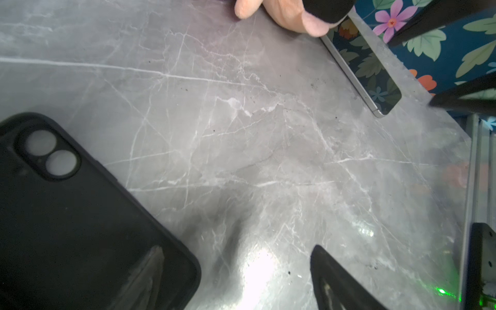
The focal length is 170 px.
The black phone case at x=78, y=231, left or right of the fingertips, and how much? Roughly 9.9 cm to the left.
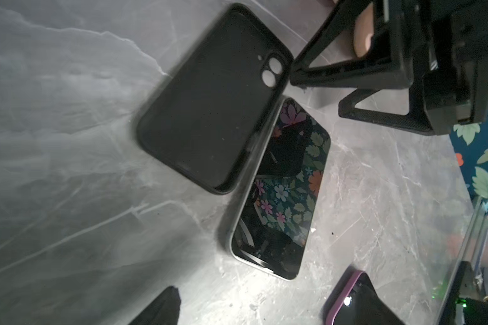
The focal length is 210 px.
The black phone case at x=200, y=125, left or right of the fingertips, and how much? Roughly 5.0 cm to the left.
